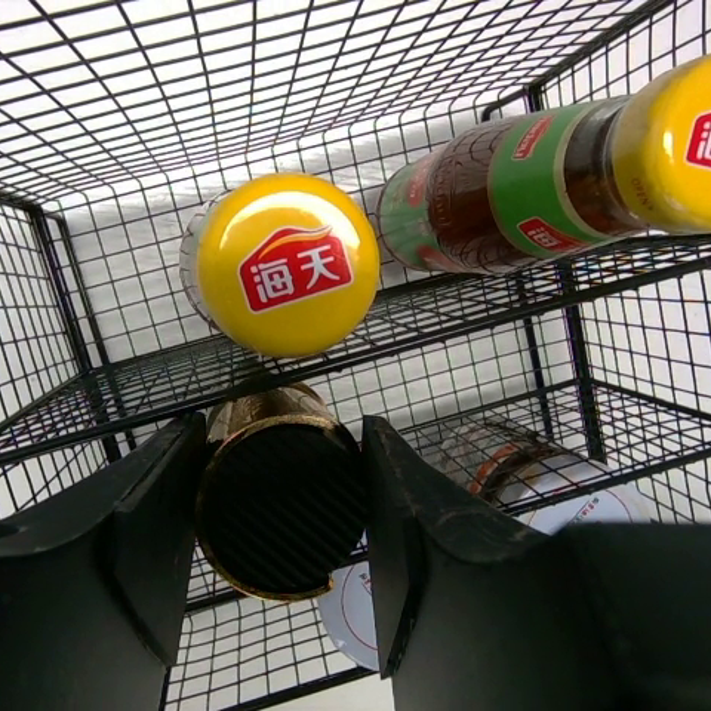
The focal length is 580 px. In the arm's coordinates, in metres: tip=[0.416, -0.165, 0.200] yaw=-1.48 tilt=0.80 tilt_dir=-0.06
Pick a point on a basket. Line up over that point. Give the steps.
Basket: at (54, 310)
Where the gripper would land: (283, 426)
Offset right in the image ~ -0.100 m
Offset up in the image ~ 0.028 m
Image right, in the arm's axes = (cos(yaw), sin(yaw)) = (cos(-1.48), sin(-1.48)) = (0.091, -0.996)
Image up, in the arm's axes = (-sin(yaw), cos(yaw)) = (0.996, 0.091)
Move = offset right * image right + offset up * image up = -0.100 * (0.091, -0.996) + 0.028 * (0.996, 0.091) = (0.019, 0.102) m
Target = tip + move = (0.416, -0.165) + (0.019, 0.102) = (0.435, -0.063) m
Length of the move = sqrt(0.019**2 + 0.102**2) = 0.104 m
Lined up before moving (within 0.02 m)? 0.104 >= 0.02, so no
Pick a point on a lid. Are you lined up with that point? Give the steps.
Lid: at (288, 258)
Where the gripper would land: (283, 426)
Offset right in the image ~ -0.005 m
Offset up in the image ~ 0.039 m
Image right, in the arm's axes = (cos(yaw), sin(yaw)) = (cos(-1.48), sin(-1.48)) = (0.091, -0.996)
Image up, in the arm's axes = (-sin(yaw), cos(yaw)) = (0.996, 0.091)
Move = offset right * image right + offset up * image up = -0.005 * (0.091, -0.996) + 0.039 * (0.996, 0.091) = (0.038, 0.009) m
Target = tip + move = (0.416, -0.165) + (0.038, 0.009) = (0.454, -0.156) m
Length of the move = sqrt(0.038**2 + 0.009**2) = 0.039 m
Lined up (within 0.02 m)? 0.039 >= 0.02, so no
